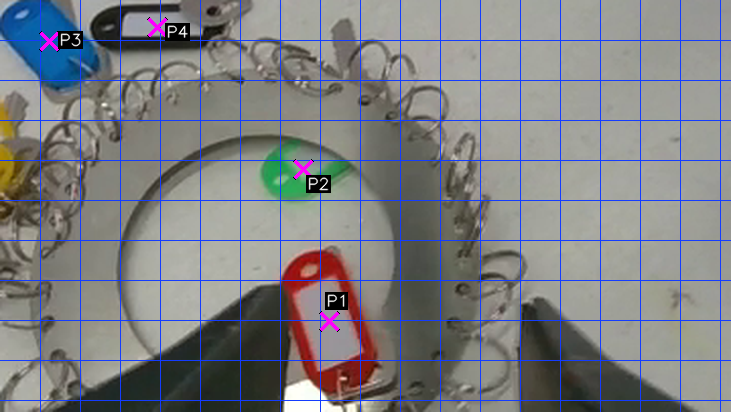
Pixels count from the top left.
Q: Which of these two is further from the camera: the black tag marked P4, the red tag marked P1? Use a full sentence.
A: Given the black tag marked P4 and the red tag marked P1, the farther one from the lens is the black tag.
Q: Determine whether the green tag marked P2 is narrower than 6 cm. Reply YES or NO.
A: YES
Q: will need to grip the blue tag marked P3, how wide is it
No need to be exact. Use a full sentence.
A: From the image, the width of the blue tag marked P3 is estimated at 2 cm.
